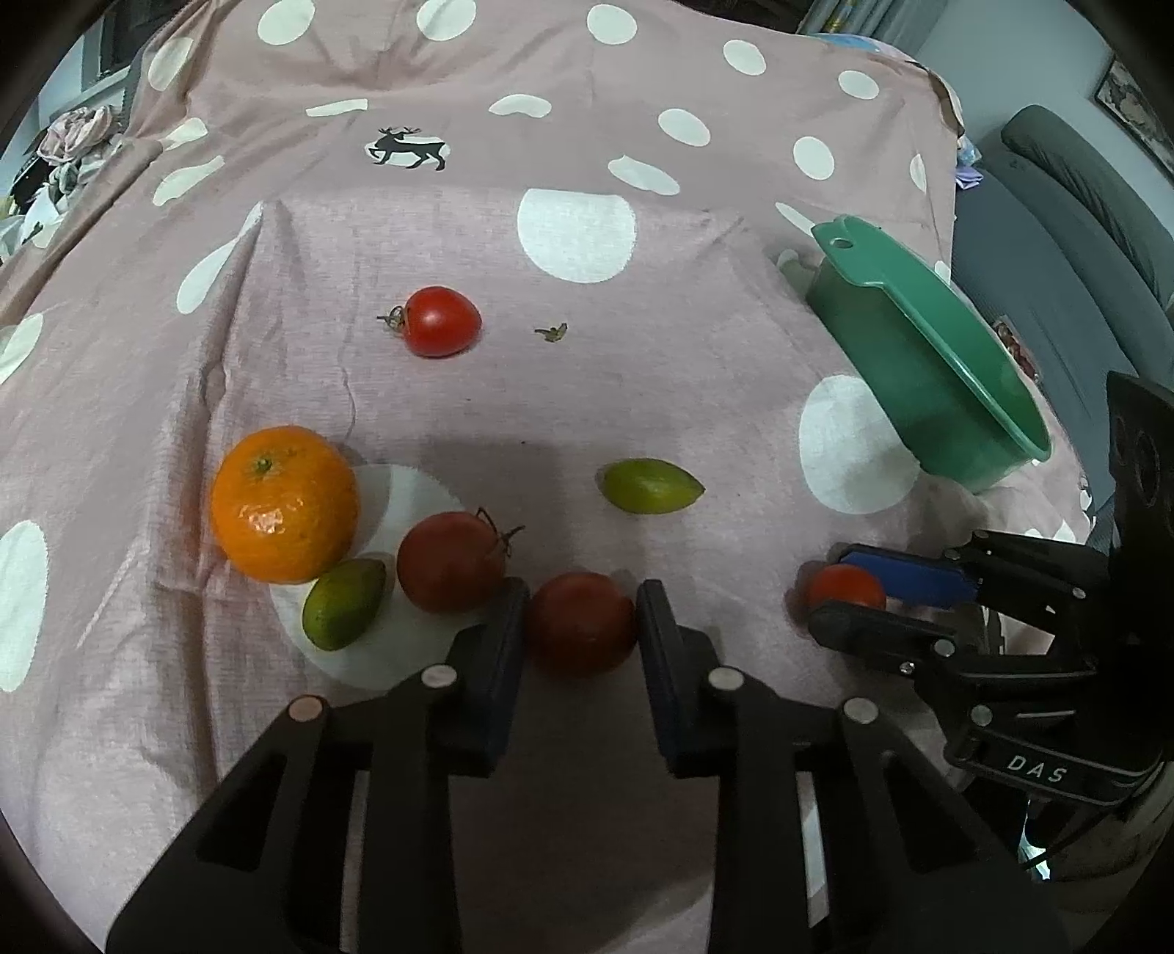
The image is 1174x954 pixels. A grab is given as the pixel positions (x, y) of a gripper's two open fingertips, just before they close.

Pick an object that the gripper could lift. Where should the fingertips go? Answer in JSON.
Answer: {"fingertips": [[651, 445], [653, 542]]}

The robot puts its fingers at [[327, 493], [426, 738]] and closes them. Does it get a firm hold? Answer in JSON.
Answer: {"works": false, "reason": "finger_hits_object"}

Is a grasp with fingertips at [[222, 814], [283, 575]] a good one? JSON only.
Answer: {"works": false, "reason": "finger_hits_object"}

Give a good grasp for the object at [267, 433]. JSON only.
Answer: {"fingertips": [[239, 623], [382, 459]]}

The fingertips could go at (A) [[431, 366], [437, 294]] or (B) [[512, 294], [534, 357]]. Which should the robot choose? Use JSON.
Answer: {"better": "A", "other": "misses"}

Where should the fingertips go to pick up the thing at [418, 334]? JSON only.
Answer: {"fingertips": [[349, 336], [520, 309]]}

